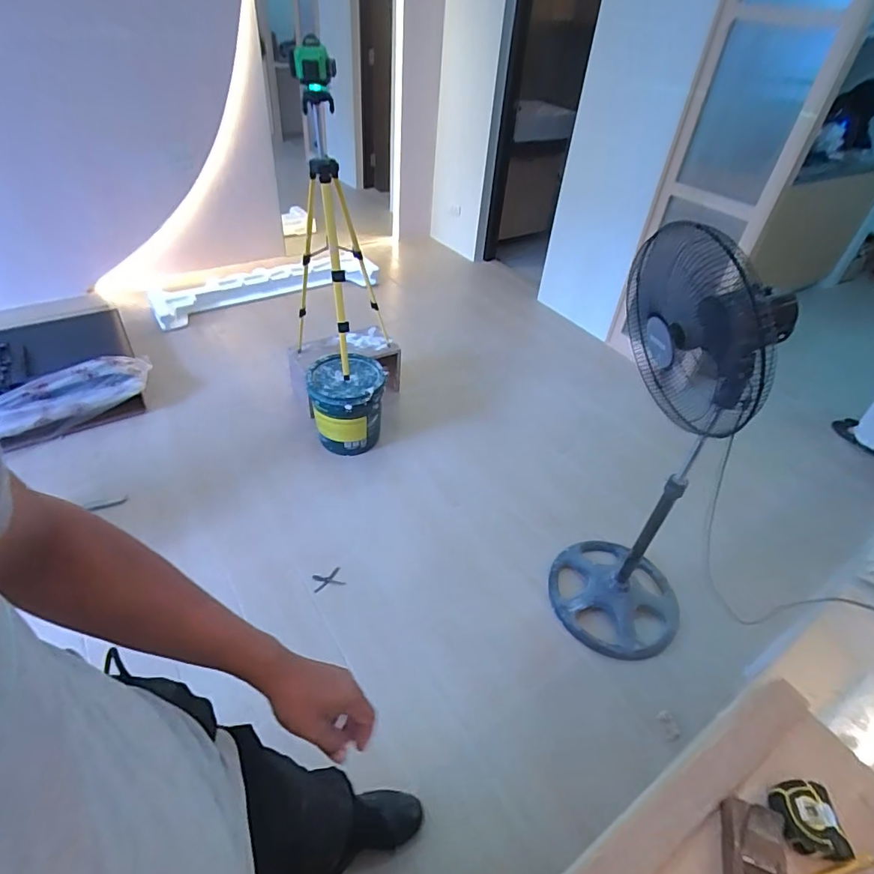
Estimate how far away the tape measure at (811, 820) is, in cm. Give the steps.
Edge pixels: (797, 779), (834, 862)
True size ≈ 9.0 cm
Size in pixels = √((834 - 797)² + (862 - 779)²) = 91 px
Focal length ≈ 500 px
Depth = focal length · true size / size in pixels = 500 · 9.0 / 91 = 49.5 cm
